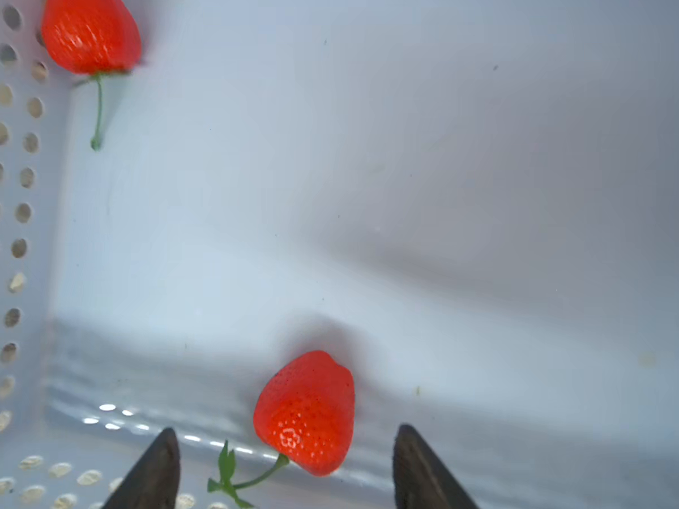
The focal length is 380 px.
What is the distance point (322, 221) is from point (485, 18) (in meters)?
0.107

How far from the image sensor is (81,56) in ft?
0.470

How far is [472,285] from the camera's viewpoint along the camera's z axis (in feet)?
0.574

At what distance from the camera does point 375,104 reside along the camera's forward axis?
17.1 cm

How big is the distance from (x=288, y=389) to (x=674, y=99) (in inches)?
7.43

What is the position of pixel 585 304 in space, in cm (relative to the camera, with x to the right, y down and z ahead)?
(10.0, 1.9, 17.4)

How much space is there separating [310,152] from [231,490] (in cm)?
14.8

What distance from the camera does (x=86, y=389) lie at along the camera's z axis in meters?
0.179

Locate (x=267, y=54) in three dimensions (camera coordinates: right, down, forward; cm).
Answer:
(-3.4, -8.7, 16.9)

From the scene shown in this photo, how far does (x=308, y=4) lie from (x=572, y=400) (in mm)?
197

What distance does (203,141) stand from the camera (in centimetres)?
17.2

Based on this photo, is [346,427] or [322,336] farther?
[322,336]

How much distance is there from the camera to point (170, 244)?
0.575ft

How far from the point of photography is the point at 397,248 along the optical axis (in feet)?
0.572

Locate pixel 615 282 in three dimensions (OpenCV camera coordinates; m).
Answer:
(0.111, 0.010, 0.173)

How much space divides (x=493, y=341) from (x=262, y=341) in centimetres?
10.2

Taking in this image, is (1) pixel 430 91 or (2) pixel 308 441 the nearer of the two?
(2) pixel 308 441

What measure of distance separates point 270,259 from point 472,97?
11.1 centimetres

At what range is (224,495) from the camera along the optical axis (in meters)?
0.175

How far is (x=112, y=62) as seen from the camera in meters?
0.150
